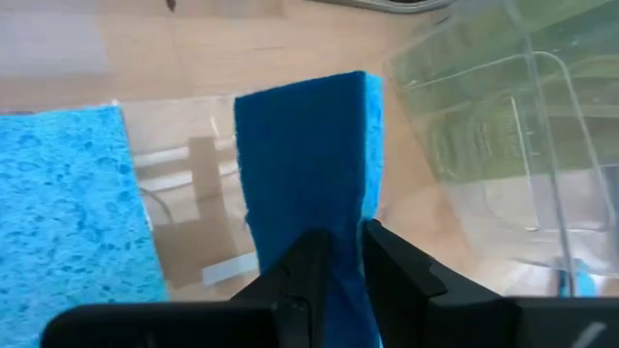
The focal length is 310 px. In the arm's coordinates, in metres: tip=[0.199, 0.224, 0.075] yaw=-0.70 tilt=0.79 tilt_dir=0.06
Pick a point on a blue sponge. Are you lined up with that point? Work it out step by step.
Blue sponge: at (310, 121)
Spot straight below the gripper: (258, 231)
Offset right in the picture ≈ -0.022 m (as if seen from straight overhead; perspective puts the point's pixel right of the landing spot)
Offset up in the picture ≈ 0.032 m
Picture right, in the arm's axes = (cos(yaw), sin(yaw)) = (cos(-0.70), sin(-0.70)) = (0.765, -0.644)
Picture up, in the arm's axes = (-sin(yaw), cos(yaw)) = (0.644, 0.765)
Move = offset right * picture right + offset up * picture up = -0.022 * (0.765, -0.644) + 0.032 * (0.644, 0.765) = (0.004, 0.039) m
New position = tip + move = (0.199, 0.224) + (0.004, 0.039) = (0.203, 0.263) m
Distance to move = sqrt(0.004^2 + 0.039^2) = 0.039 m
Lined up (within 0.02 m)? 0.039 >= 0.02, so no
